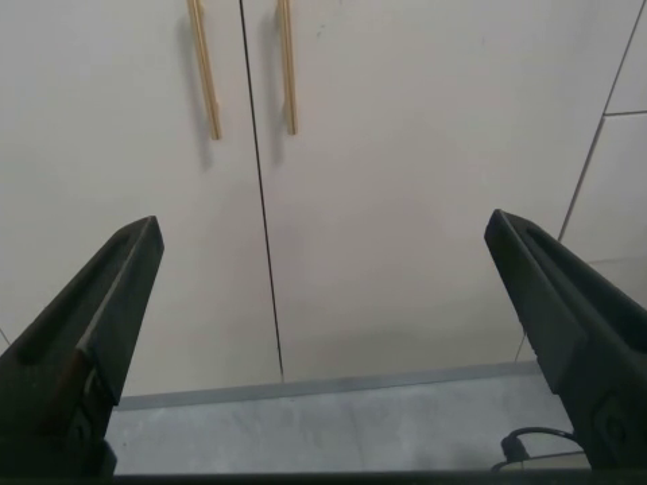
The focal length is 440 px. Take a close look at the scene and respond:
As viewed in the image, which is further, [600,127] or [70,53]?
[600,127]

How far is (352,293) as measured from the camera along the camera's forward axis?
0.611 m

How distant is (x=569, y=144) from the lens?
0.520 metres

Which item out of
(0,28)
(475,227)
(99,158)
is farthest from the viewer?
(475,227)

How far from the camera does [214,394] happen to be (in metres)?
0.760

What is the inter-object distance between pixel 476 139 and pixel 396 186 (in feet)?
0.325

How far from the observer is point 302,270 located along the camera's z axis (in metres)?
0.577

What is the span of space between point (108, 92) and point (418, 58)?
304mm

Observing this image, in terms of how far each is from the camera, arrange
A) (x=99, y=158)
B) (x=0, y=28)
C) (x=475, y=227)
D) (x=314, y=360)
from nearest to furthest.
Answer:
(x=0, y=28) < (x=99, y=158) < (x=475, y=227) < (x=314, y=360)

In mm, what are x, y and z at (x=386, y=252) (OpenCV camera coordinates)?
(80, 12, 578)

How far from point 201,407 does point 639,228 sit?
73.0 cm

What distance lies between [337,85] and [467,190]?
206 mm

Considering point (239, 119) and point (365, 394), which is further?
point (365, 394)

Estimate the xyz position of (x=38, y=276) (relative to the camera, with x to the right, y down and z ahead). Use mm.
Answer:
(-358, 43, 527)

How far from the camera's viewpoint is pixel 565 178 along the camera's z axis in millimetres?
547

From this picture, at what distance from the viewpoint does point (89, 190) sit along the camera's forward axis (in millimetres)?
471

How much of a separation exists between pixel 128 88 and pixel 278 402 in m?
0.579

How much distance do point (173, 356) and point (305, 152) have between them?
371 mm

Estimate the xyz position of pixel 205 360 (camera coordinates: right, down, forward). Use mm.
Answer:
(-179, 178, 656)

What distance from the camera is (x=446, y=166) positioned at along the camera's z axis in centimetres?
51.4

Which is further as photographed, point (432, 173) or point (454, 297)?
point (454, 297)

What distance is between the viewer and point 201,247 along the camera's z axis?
535mm

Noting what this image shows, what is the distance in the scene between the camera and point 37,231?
491mm
